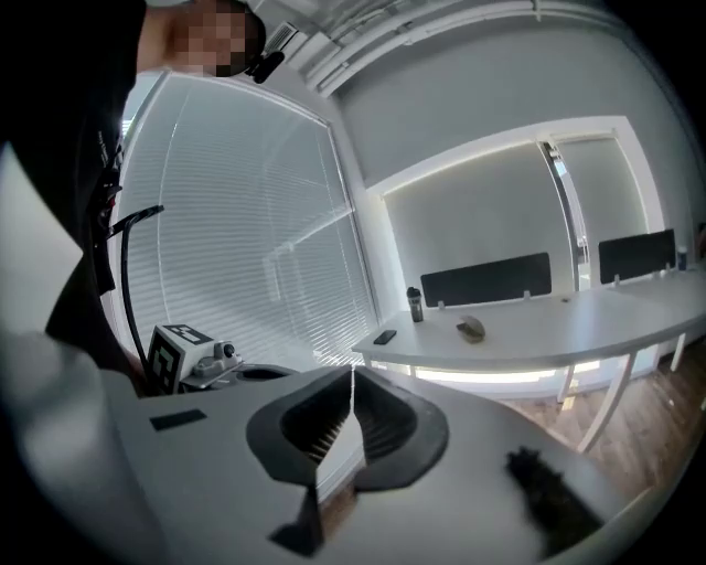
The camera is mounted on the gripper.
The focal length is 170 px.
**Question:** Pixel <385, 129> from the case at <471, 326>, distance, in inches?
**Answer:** 58.4 in

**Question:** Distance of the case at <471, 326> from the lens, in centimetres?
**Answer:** 55.9 cm

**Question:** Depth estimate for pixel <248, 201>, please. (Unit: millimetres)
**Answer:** 572 mm

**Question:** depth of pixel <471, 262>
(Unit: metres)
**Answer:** 0.996 m

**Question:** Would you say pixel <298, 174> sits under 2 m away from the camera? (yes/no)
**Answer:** yes

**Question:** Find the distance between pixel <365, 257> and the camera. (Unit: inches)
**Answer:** 42.1 in

